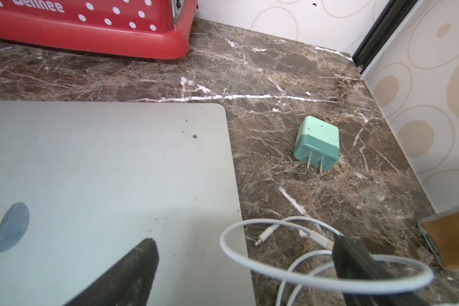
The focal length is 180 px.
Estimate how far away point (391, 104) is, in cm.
34.7
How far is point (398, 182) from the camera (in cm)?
21.2
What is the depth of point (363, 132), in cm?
24.9
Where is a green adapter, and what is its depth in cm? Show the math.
Position in the image: (317, 145)
Endpoints: (311, 165), (326, 122)
Apparent span = sqrt((326 - 311)^2 + (165 - 122)^2) = 46 px
True span ≈ 4.9 cm
Distance from the camera = focal length * true span / apparent span = 180 * 4.9 / 46 = 19.2 cm
